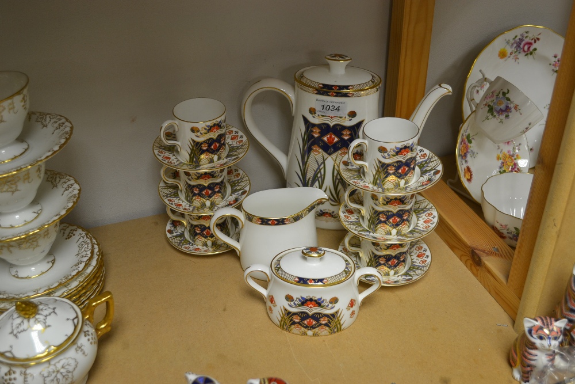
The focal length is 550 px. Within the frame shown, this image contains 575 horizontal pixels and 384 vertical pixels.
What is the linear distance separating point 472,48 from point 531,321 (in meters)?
0.63

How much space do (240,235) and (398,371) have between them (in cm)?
33

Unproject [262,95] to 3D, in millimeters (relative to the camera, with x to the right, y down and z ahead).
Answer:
(-45, -173, 992)

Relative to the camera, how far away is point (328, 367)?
72 centimetres

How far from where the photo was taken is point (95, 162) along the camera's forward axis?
962 mm

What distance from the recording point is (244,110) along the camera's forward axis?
921 mm

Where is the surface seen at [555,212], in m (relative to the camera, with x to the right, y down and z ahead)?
(0.32, 0.02, 0.66)

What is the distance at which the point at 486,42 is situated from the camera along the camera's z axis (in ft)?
3.60

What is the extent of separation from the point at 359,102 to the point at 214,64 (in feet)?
0.85

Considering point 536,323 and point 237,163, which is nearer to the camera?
point 536,323

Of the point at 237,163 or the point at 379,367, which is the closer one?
the point at 379,367

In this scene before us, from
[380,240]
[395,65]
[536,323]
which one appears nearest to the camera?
[536,323]

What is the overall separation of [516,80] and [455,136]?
16cm

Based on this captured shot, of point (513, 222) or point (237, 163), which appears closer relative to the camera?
point (513, 222)

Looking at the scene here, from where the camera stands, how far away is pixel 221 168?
2.80 ft

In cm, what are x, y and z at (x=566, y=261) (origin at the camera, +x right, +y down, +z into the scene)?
(35, 9, 70)

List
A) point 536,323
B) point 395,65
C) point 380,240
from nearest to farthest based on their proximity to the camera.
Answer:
point 536,323, point 380,240, point 395,65

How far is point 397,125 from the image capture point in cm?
83

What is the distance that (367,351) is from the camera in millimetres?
742

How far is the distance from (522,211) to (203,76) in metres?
0.63

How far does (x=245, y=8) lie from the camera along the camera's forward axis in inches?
35.6

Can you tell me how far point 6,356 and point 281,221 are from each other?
39 cm

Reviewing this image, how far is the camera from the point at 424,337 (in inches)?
30.1
